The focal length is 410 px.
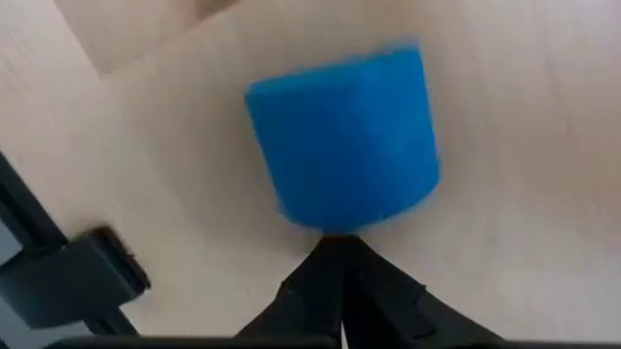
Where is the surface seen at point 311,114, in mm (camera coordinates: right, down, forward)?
(0, -12, 81)

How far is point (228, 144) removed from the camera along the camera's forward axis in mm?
99

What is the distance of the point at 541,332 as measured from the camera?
0.353 feet

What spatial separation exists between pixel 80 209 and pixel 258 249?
5.4cm

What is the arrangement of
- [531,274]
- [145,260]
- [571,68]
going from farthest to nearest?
[145,260] > [531,274] > [571,68]

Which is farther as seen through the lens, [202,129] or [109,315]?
[109,315]

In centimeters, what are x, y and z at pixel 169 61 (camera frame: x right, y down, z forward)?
(-3.3, -2.6, 9.3)

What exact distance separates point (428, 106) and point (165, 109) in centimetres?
6.2

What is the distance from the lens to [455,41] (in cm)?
8.1

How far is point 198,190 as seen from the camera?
107 millimetres

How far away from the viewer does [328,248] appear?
0.314 ft

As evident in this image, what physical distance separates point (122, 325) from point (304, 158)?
9.6 centimetres

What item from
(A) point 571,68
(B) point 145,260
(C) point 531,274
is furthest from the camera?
(B) point 145,260

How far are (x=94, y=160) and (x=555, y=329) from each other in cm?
13.2

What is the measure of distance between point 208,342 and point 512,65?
7.7cm

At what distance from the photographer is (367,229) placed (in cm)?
10.3

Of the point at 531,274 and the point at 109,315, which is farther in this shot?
the point at 109,315

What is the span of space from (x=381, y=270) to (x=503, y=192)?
35 millimetres

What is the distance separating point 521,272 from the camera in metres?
0.100

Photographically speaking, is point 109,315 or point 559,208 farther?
point 109,315

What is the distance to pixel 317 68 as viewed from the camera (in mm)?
87

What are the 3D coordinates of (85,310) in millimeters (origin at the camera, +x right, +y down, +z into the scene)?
(-75, 45, 131)

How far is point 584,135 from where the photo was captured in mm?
84
